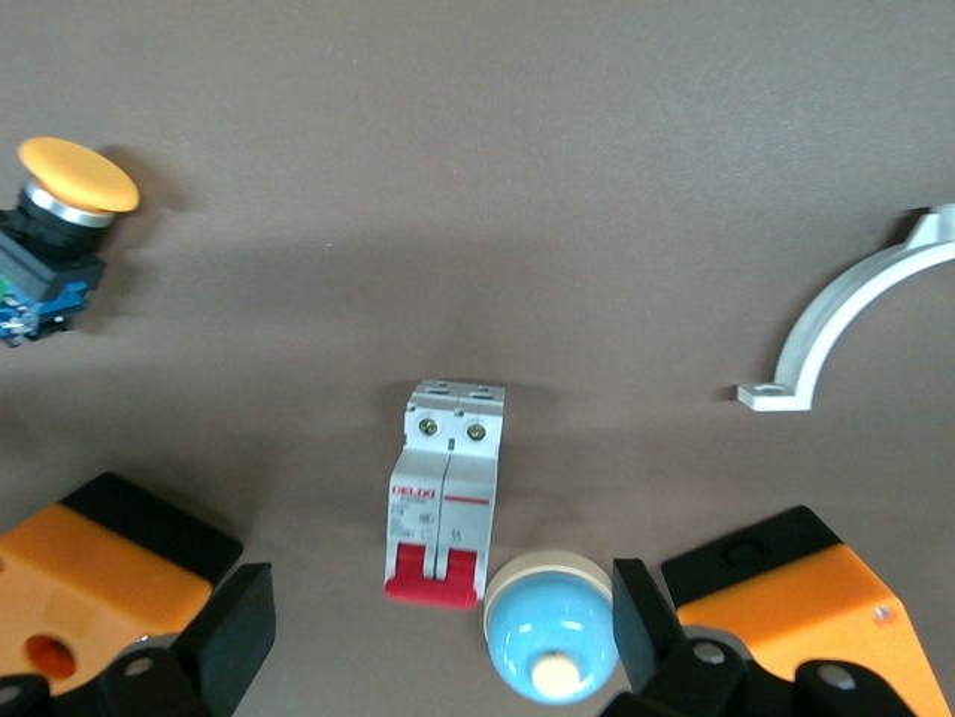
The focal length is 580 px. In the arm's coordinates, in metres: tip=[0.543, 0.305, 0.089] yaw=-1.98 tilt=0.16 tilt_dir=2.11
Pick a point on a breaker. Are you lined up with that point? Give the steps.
Breaker: at (442, 492)
Where the gripper would land: (456, 515)
Gap right in the picture ~ -0.004 m
Gap up in the picture ~ 0.008 m
Picture right, in the arm's axes = (cos(yaw), sin(yaw)) = (cos(-1.98), sin(-1.98)) = (-0.398, -0.917)
Picture up, in the arm's axes = (-sin(yaw), cos(yaw)) = (0.917, -0.398)
Move = gap right * picture right + gap up * picture up = -0.004 * (-0.398, -0.917) + 0.008 * (0.917, -0.398) = (0.009, 0.000) m
Target = tip + move = (0.543, 0.305) + (0.009, 0.000) = (0.552, 0.305) m
Length of the move = sqrt(0.009**2 + 0.000**2) = 0.009 m
Lined up (within 0.02 m)? 0.009 < 0.02, so yes
